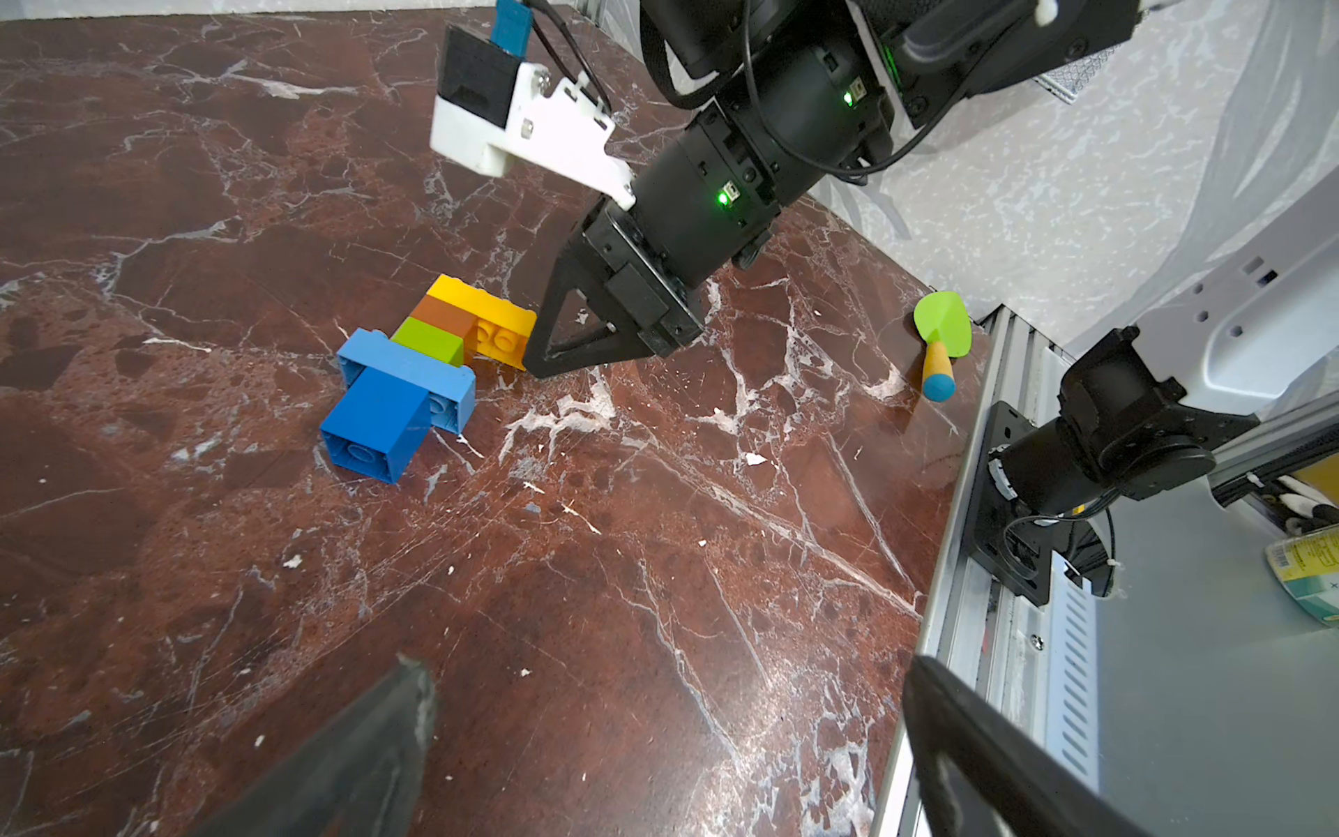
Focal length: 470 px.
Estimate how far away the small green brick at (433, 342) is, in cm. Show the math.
Actual span ~ 3.6 cm
Edge pixels: (399, 328), (463, 354)
Span in the image = sqrt((463 - 399)**2 + (354 - 328)**2) = 69 px
Depth = focal length * actual span / span in the image = 470 * 3.6 / 69 = 24.5 cm
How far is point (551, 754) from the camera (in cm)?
20.8
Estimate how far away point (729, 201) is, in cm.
20.5
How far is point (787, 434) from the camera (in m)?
0.36
